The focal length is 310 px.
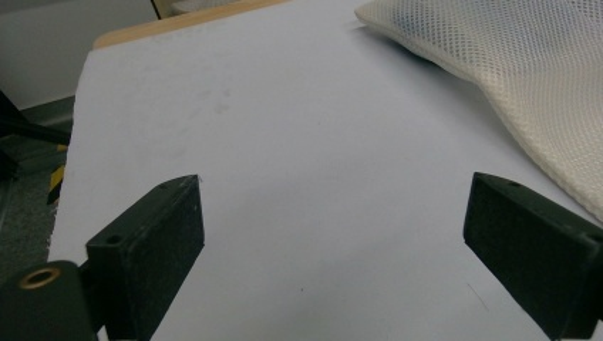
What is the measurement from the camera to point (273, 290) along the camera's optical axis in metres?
0.151

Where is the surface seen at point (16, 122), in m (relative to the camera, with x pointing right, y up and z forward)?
(-0.944, 0.159, 1.014)

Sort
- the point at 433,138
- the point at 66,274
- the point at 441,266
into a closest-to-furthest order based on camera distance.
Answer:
the point at 66,274 < the point at 441,266 < the point at 433,138

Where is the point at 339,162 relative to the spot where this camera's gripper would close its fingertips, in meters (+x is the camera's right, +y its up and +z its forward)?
(0.015, 0.013, 0.088)

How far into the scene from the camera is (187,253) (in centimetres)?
8.3

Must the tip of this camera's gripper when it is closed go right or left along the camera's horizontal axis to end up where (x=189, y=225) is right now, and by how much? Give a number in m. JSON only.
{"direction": "left", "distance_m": 0.040}

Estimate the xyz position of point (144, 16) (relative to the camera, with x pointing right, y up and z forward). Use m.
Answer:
(-0.596, 0.586, 1.160)

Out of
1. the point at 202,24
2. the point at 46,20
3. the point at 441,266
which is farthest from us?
the point at 46,20

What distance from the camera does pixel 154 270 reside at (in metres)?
0.068

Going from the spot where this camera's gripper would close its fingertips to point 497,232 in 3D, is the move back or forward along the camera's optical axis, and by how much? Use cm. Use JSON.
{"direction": "back", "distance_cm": 3.1}

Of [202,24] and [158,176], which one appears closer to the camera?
[158,176]

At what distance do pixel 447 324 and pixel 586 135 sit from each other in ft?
0.512

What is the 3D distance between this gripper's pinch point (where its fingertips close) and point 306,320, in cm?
6.8

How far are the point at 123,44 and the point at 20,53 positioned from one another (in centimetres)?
111.7

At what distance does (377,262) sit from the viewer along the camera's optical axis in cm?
15.6

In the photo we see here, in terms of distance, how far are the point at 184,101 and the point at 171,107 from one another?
0.038 feet

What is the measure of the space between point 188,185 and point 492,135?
200 mm

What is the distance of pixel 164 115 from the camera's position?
0.835 ft

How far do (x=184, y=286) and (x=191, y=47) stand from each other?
0.262m

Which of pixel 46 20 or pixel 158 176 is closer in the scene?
pixel 158 176

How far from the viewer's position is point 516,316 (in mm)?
134

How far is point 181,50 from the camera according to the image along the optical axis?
0.325 m

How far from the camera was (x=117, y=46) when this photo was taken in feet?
1.149

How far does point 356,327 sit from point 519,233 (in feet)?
0.289

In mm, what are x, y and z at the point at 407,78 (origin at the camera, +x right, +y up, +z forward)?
(87, 76, 254)

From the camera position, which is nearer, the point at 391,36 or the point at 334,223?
the point at 334,223

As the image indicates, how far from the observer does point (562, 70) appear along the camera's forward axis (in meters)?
0.221
